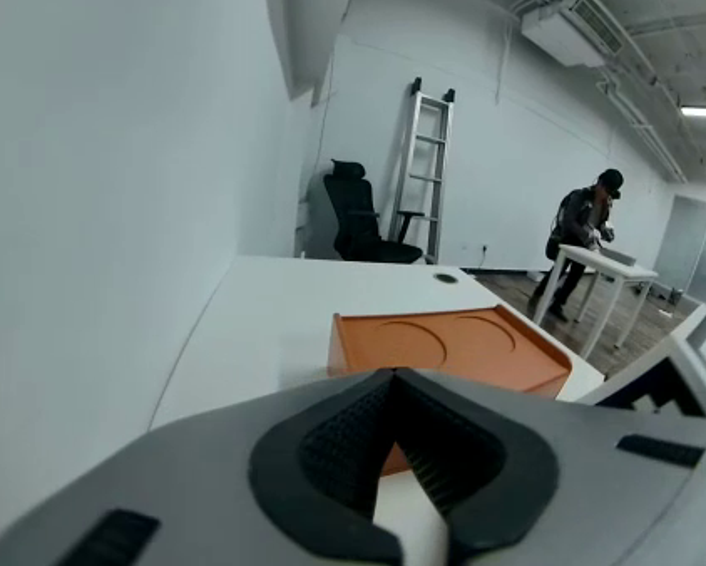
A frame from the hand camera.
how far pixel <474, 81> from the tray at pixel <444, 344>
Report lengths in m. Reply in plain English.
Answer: The tray at pixel <444, 344> lies at a distance from pixel <474, 81> of about 2.95 m.
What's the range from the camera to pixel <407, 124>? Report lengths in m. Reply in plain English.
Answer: The scene depth at pixel <407, 124> is 2.04 m.
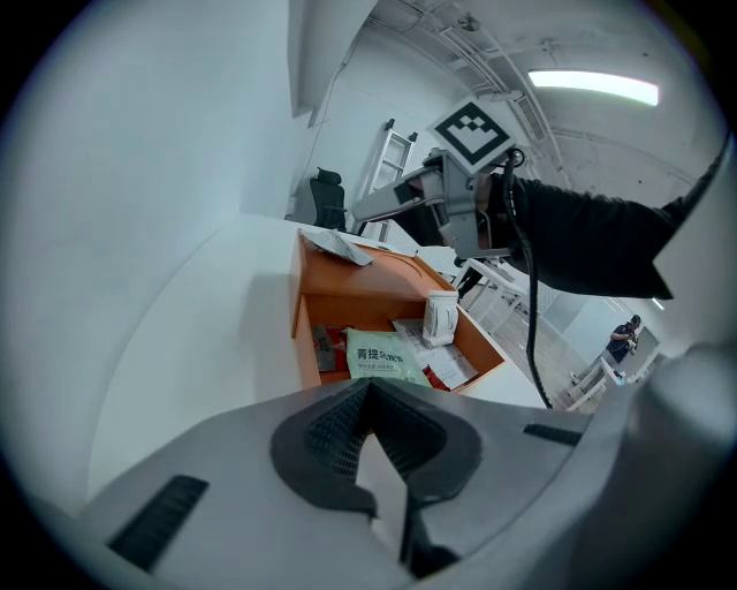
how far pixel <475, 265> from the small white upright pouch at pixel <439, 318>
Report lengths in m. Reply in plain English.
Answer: The small white upright pouch at pixel <439, 318> lies at a distance from pixel <475, 265> of about 1.95 m.
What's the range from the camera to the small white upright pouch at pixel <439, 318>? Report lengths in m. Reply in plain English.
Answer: The scene depth at the small white upright pouch at pixel <439, 318> is 0.23 m.
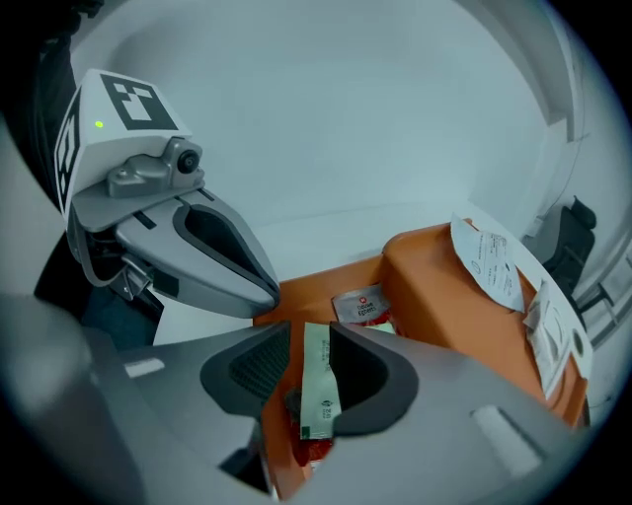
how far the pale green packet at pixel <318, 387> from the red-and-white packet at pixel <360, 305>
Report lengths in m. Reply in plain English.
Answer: The red-and-white packet at pixel <360, 305> lies at a distance from the pale green packet at pixel <318, 387> of about 0.09 m.
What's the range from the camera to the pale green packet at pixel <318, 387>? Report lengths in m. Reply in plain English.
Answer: The scene depth at the pale green packet at pixel <318, 387> is 0.10 m.
